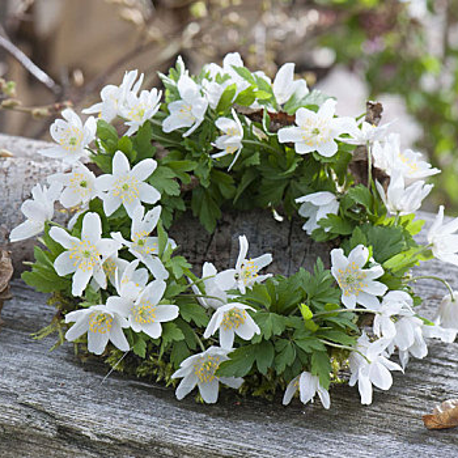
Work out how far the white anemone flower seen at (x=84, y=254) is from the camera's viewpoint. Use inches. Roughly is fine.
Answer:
Maybe 19 in.
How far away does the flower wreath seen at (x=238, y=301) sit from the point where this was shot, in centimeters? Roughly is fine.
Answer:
Roughly 49 cm from the viewpoint.
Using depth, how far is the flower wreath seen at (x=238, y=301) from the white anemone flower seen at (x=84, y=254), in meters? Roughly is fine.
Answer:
Approximately 0.07 m.
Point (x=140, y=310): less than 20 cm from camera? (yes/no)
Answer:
No.
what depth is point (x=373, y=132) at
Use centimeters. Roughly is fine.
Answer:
It's about 51 cm away.
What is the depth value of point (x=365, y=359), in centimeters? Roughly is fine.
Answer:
48 cm or so.
